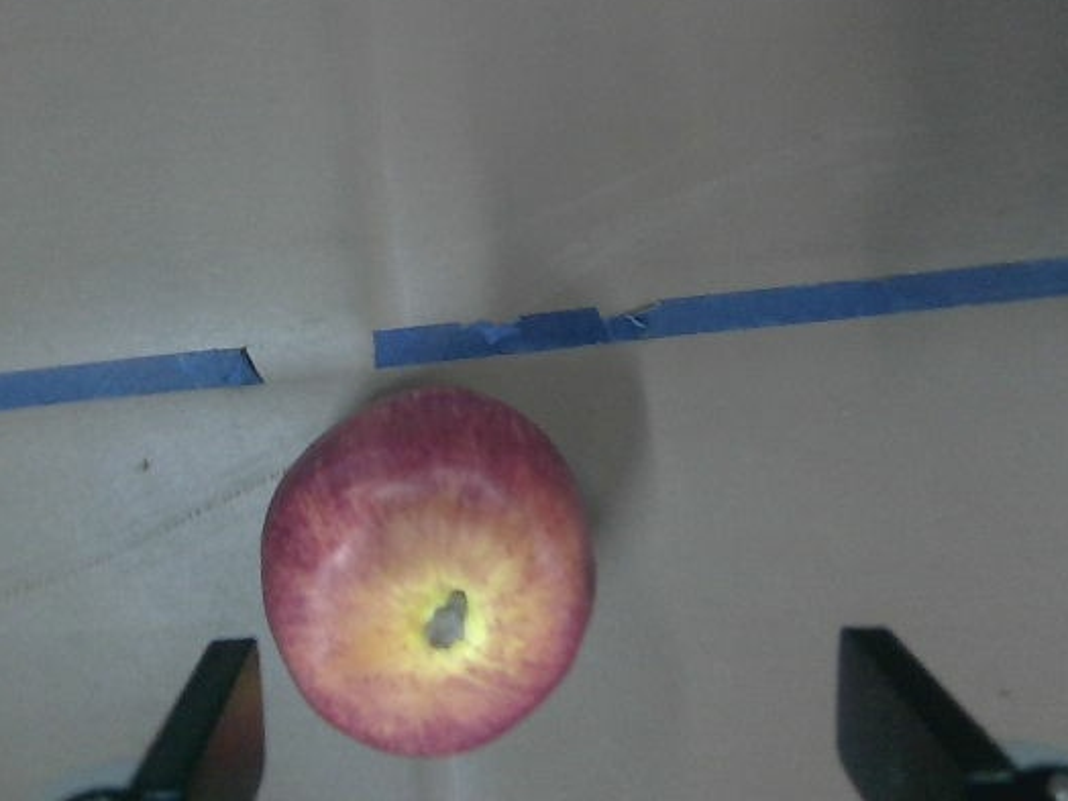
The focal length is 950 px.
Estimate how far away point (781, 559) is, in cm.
24.9
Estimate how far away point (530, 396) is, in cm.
24.9
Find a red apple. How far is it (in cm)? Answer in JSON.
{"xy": [431, 567], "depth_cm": 19.0}
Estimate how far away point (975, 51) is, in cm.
23.7
